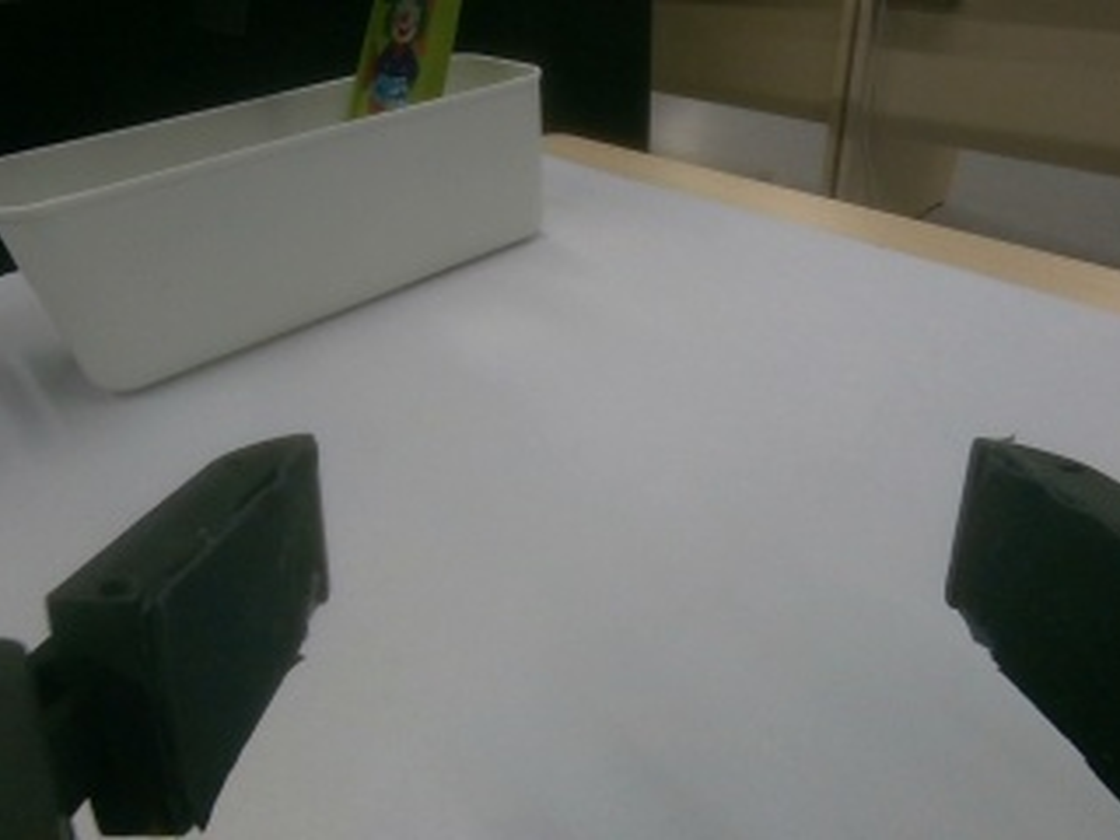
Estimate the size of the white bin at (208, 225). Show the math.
Real size ≈ 25.5 cm
Opposite edges: (31, 281), (536, 165)
Apparent size = √((536 - 31)² + (281 - 165)²) = 518 px
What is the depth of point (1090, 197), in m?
2.094
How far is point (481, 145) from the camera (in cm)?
41.0
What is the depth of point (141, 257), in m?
0.327
